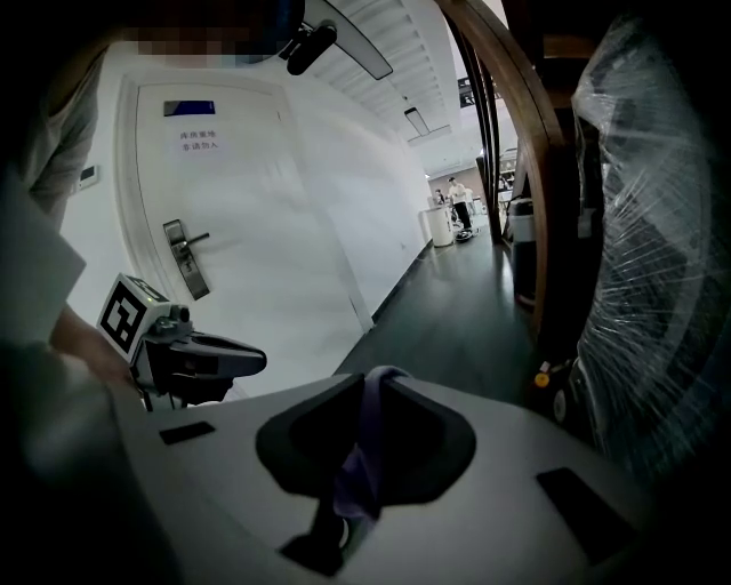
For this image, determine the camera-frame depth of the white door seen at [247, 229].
around 68.8 centimeters
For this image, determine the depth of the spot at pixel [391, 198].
around 209.2 centimeters
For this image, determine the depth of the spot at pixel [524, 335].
around 78.7 centimeters
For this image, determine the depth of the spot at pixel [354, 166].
around 147.1 centimeters
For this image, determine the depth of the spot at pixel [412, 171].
around 320.7 centimeters
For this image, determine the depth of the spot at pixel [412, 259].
around 249.8 centimeters
